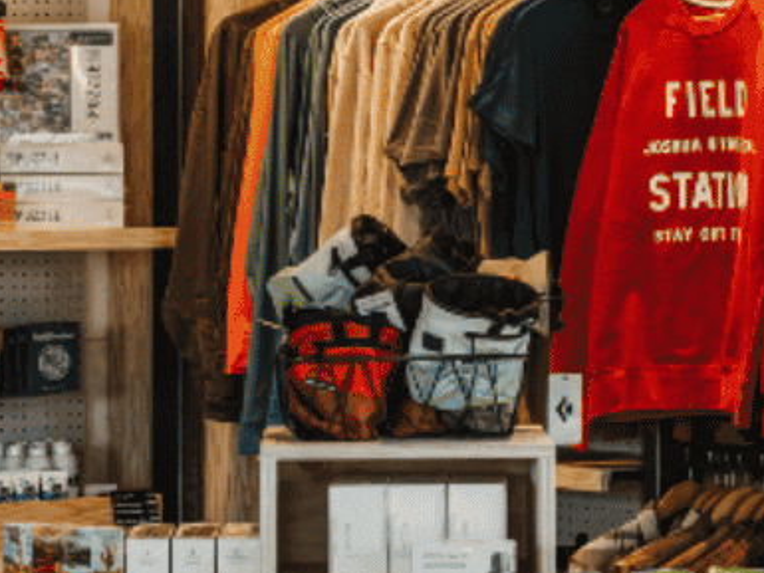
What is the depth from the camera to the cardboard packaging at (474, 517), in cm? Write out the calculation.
Edge pixels: (490, 481), (490, 546)
Actual size across the view ~ 9.1 cm
Size in pixels = 546 - 481 = 65 px
Focal length ~ 3220 px
Distance from the camera = focal length * actual size / size in pixels = 3220 * 9.1 / 65 = 450.8 cm
